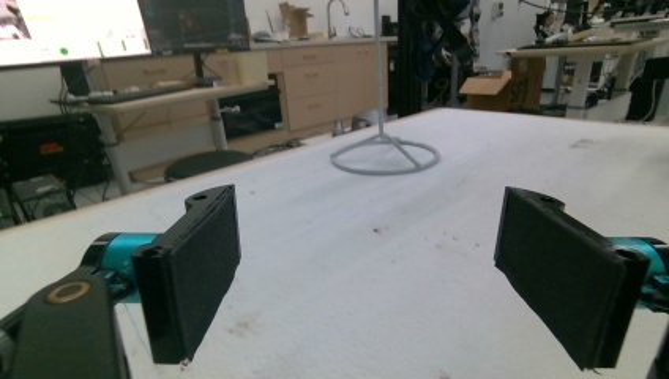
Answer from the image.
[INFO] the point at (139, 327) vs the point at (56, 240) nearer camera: the point at (139, 327)
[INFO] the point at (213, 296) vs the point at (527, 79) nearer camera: the point at (213, 296)
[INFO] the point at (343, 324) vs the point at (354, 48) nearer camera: the point at (343, 324)
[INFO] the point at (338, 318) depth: 19 cm
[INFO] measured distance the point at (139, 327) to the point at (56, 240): 17 cm
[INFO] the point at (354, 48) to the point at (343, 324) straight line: 332 cm
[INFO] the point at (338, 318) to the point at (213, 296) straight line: 12 cm
